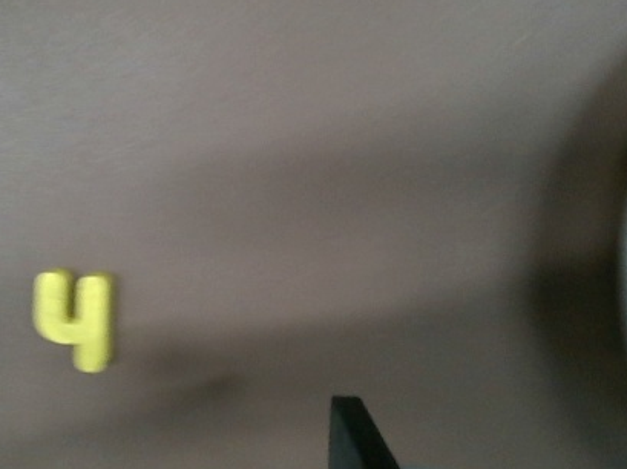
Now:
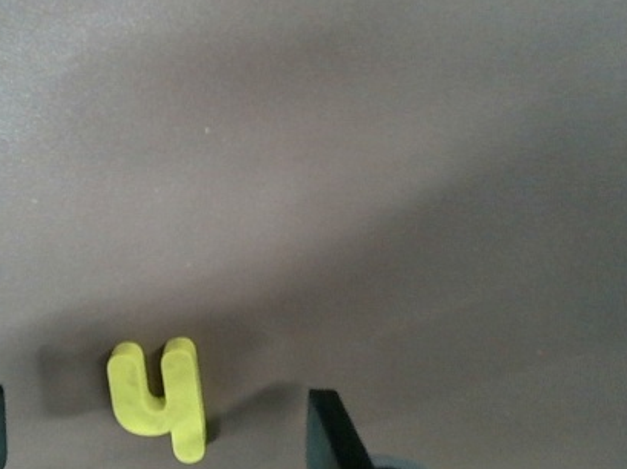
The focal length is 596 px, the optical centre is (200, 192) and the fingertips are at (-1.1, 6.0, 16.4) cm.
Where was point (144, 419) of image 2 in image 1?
[57, 328]
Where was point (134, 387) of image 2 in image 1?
[52, 299]
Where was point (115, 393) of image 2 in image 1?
[37, 301]
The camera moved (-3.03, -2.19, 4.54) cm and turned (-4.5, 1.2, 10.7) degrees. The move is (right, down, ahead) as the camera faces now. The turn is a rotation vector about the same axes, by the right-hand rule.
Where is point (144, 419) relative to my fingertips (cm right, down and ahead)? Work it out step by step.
Match in image 1: (57, 328)
Lens distortion: small
With the camera's turn undone = (57, 328) rotated by (4.5, -1.2, -10.7) degrees = (69, 305)
Shift in y = 305 - 419 = -114 px
Pixels from centre = 305 - 192 = 113 px
Depth = (focal length * move down - pixels from centre * move ahead) / shift = (596 * (-2.19) - 113 * 4.54) / (-114) = (-1305.24 - 513.02) / (-114) = -1818.26 / (-114) = 15.9 cm
Right of the camera = (x - centre x) * depth / focal length = (144 - 200) * 15.9 / 596 = -1.5 cm
Down from the camera = (y - centre y) * depth / focal length = (419 - 192) * 15.9 / 596 = 6.1 cm
Offset = (right, down, depth) - fingertips = (-1.5, 6.1, 15.9) - (-1.1, 6.0, 16.4) = (-0.4, 0.1, -0.5) cm
Would closing now pinch that exact spot? yes
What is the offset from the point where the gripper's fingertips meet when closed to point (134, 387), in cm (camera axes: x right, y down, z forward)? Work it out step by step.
Match in image 1: (52, 299)
Lens distortion: small
With the camera's turn undone = (52, 299) rotated by (4.5, -1.2, -10.7) degrees = (59, 278)
Shift in y = 278 - 387 = -109 px
Pixels from centre = 278 - 192 = 86 px
Depth = (focal length * move down - pixels from centre * move ahead) / shift = (596 * (-2.19) - 86 * 4.54) / (-109) = (-1305.24 - 390.44) / (-109) = -1695.68 / (-109) = 15.6 cm
Right of the camera = (x - centre x) * depth / focal length = (134 - 200) * 15.6 / 596 = -1.7 cm
Down from the camera = (y - centre y) * depth / focal length = (387 - 192) * 15.6 / 596 = 5.1 cm
Offset = (right, down, depth) - fingertips = (-1.7, 5.1, 15.6) - (-1.1, 6.0, 16.4) = (-0.6, -0.9, -0.8) cm
Would closing now pinch that exact spot? yes
